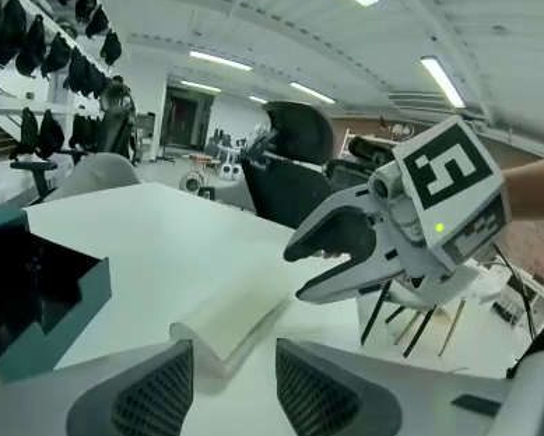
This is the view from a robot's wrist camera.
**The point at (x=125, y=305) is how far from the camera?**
173 millimetres.

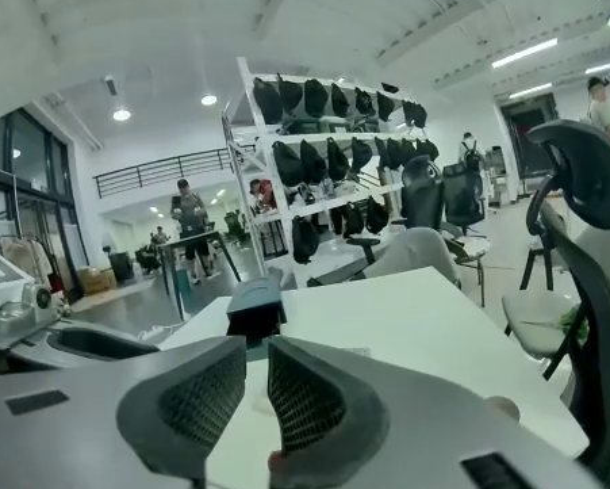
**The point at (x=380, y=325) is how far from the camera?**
442 millimetres.

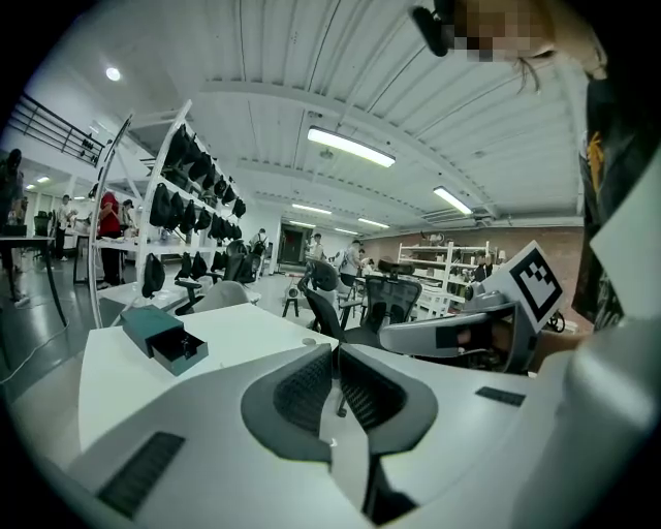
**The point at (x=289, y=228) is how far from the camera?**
4630 millimetres.

